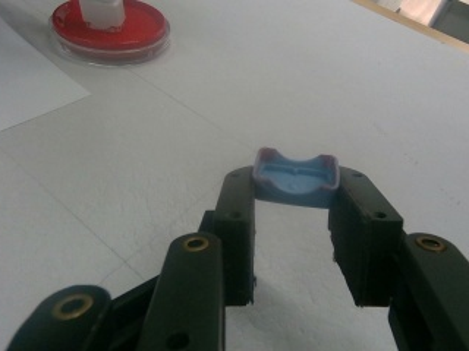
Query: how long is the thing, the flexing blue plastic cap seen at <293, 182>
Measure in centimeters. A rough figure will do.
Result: Roughly 2 centimeters.
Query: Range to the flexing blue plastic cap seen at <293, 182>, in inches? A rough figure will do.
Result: Roughly 3 inches.
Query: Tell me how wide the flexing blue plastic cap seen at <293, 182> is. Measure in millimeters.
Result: Looks like 12 millimeters.
